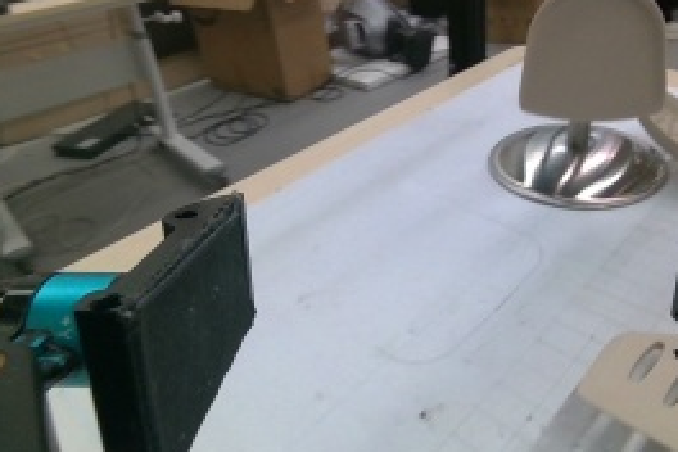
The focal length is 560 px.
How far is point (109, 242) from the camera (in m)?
1.561
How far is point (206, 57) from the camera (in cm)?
246.3
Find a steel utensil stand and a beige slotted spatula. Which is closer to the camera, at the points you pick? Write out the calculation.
Steel utensil stand: at (576, 165), depth ≈ 46.3 cm
Beige slotted spatula: at (674, 399), depth ≈ 23.5 cm
Compare the depths: 23.5 < 46.3
Closer to the camera: beige slotted spatula
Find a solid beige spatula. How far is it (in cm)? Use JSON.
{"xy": [597, 39], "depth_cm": 38.1}
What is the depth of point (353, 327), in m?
0.336
